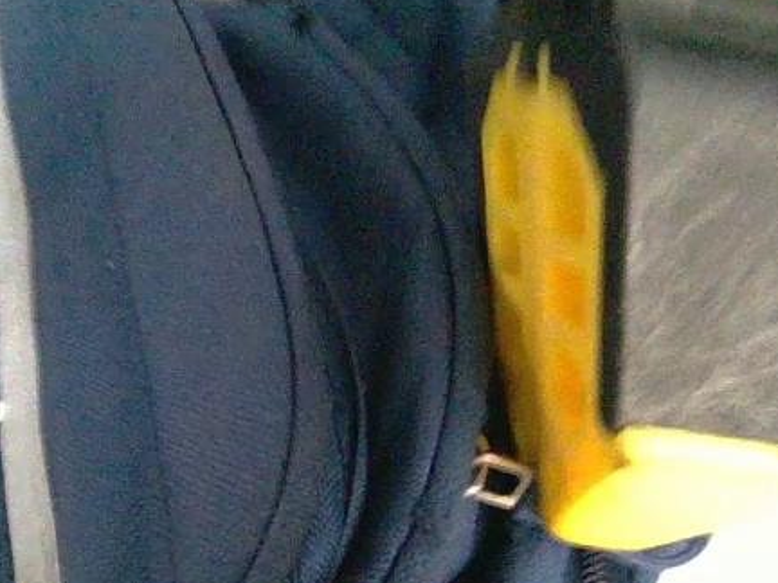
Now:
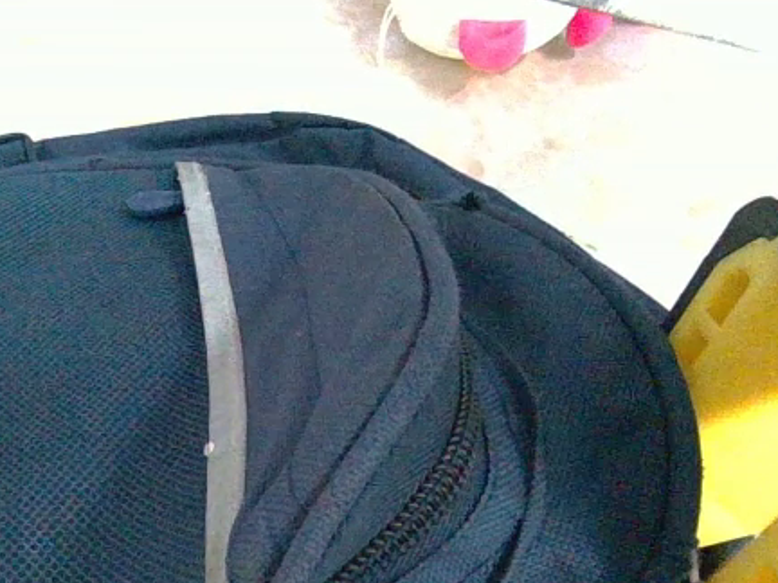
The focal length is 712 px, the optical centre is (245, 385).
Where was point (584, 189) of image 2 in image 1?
out of view
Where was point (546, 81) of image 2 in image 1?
out of view
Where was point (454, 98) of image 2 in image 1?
out of view
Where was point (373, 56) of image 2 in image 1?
out of view
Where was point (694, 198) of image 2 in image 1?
out of view
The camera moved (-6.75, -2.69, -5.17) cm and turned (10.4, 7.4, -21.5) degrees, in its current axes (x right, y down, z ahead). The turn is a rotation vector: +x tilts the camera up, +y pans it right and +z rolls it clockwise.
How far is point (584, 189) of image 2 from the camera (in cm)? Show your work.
In image 1: out of view, so can't triangulate
Estimated depth ≈ 38.1 cm
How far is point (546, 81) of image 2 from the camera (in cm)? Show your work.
In image 1: out of view, so can't triangulate
Estimated depth ≈ 44.0 cm
